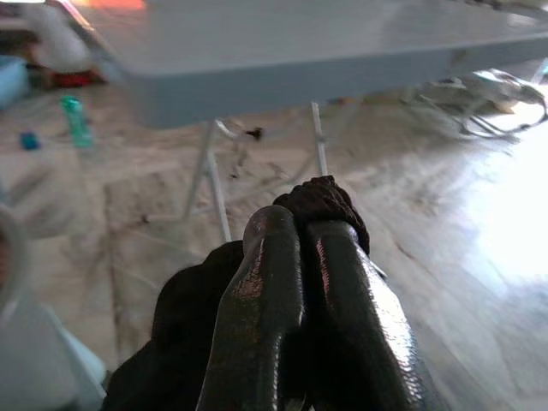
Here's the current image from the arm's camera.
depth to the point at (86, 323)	86.0 cm
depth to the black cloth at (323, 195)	9.4 cm
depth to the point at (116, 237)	107.3 cm
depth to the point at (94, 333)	84.3 cm
